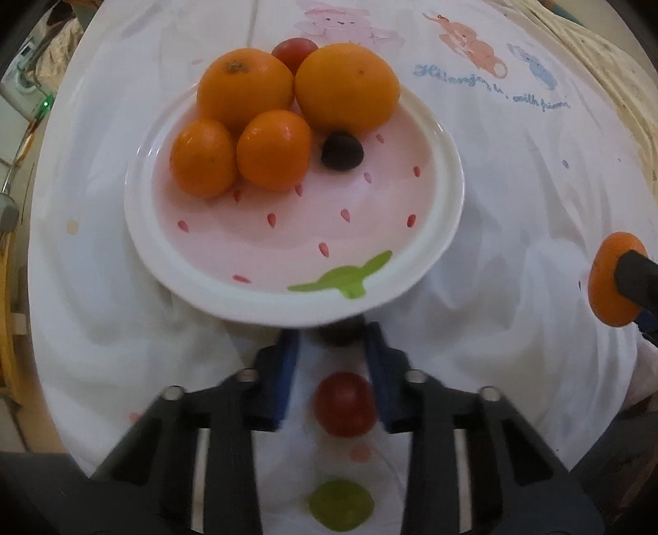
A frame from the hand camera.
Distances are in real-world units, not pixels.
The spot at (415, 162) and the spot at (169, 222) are 150 millimetres apart.
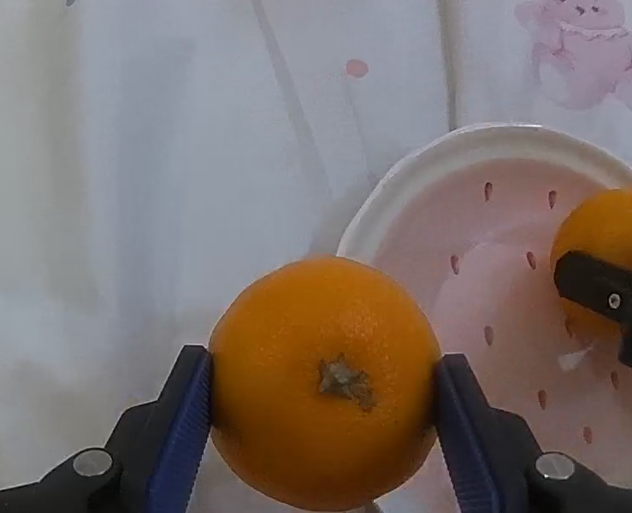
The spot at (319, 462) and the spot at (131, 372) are 96 millimetres apart.
